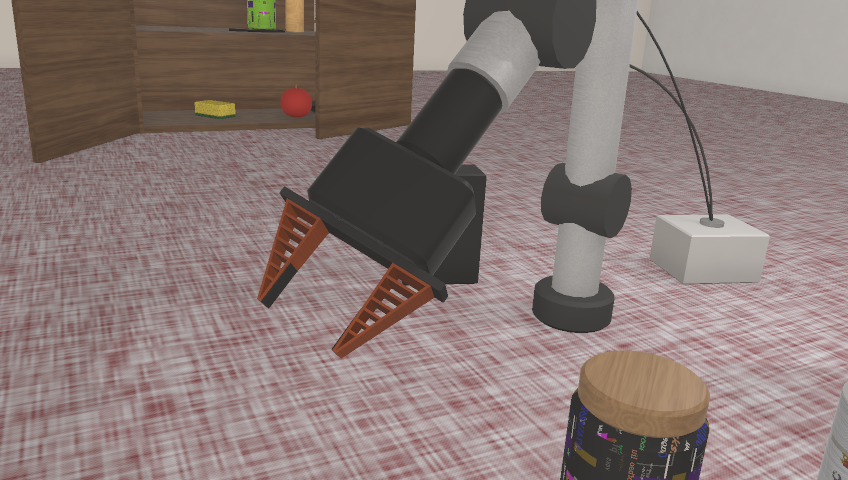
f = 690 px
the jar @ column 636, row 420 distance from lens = 13.0 in
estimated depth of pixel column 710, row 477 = 20.3 in
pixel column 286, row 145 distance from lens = 61.6 in
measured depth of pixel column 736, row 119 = 92.0 in
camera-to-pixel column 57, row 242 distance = 35.8 in
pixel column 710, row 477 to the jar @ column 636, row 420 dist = 9.2 in
